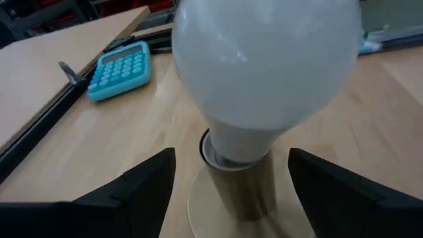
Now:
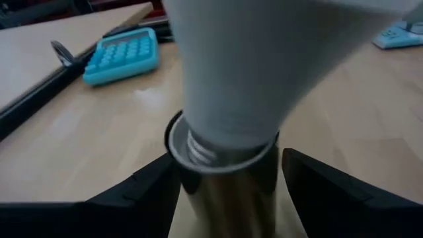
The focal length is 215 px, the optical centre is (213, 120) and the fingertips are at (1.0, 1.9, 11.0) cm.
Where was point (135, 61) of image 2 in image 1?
[129, 78]
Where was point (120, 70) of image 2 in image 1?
[118, 87]
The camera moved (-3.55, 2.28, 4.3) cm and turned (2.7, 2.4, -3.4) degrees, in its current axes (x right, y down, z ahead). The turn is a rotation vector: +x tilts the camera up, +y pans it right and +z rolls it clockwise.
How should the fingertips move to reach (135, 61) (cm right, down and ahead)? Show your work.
Same point in image 1: (129, 78)
Lens distortion: small
With the camera's turn undone = (129, 78) rotated by (-2.7, -2.4, 3.4) degrees = (122, 83)
Parallax in y = 83 - 61 = 22 px
Pixels from centre = 83 - 120 = -37 px
Depth = (focal length × move down - pixels from centre × move ahead) / parallax = (215 × 2.28 - (-37) × 4.3) / 22 = (490.2 - (-159.1)) / 22 = 649.3 / 22 = 29.5 cm
Right of the camera = (x - centre x) × depth / focal length = (135 - 213) × 29.5 / 215 = -10.7 cm
Down from the camera = (y - centre y) × depth / focal length = (61 - 120) × 29.5 / 215 = -8.1 cm
From the fingertips = (right, down, depth) - fingertips = (-10.7, -8.1, 29.5) - (1.0, 1.9, 11.0) = (-11.7, -10.0, 18.5) cm
Between the fingers? no
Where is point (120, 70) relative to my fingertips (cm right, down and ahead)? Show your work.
Same point in image 1: (118, 87)
Lens distortion: small
With the camera's turn undone = (118, 87) rotated by (-2.7, -2.4, 3.4) degrees = (110, 91)
Parallax in y = 91 - 70 = 21 px
Pixels from centre = 91 - 120 = -29 px
Depth = (focal length × move down - pixels from centre × move ahead) / parallax = (215 × 2.28 - (-29) × 4.3) / 21 = (490.2 - (-124.7)) / 21 = 614.9 / 21 = 29.3 cm
Right of the camera = (x - centre x) × depth / focal length = (120 - 213) × 29.3 / 215 = -12.7 cm
Down from the camera = (y - centre y) × depth / focal length = (70 - 120) × 29.3 / 215 = -6.8 cm
From the fingertips = (right, down, depth) - fingertips = (-12.7, -6.8, 29.3) - (1.0, 1.9, 11.0) = (-13.7, -8.7, 18.3) cm
Between the fingers? no
